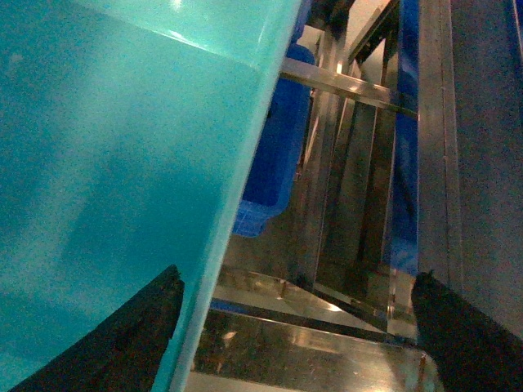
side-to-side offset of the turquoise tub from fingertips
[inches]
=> 3.4 to the left
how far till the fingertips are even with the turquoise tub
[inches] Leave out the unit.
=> 4.4
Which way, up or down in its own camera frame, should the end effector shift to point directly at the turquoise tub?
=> up
